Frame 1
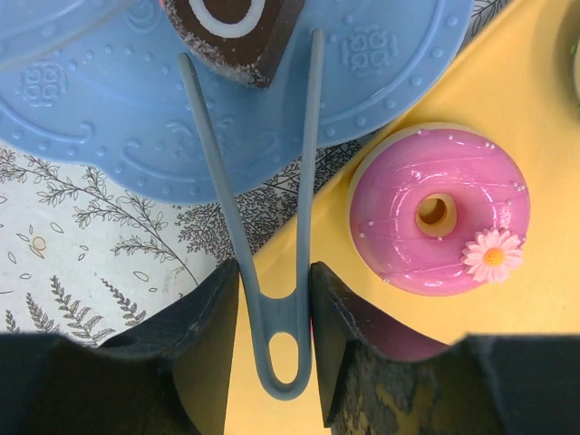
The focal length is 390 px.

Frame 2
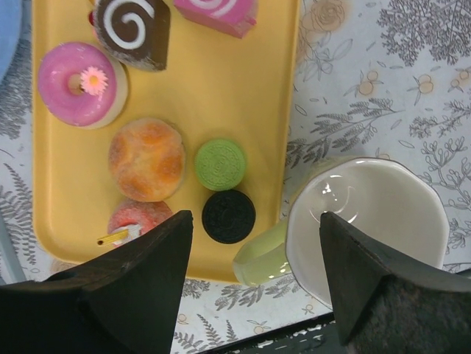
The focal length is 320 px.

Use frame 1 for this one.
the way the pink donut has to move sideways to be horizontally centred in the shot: left.
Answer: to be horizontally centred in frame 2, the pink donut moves right.
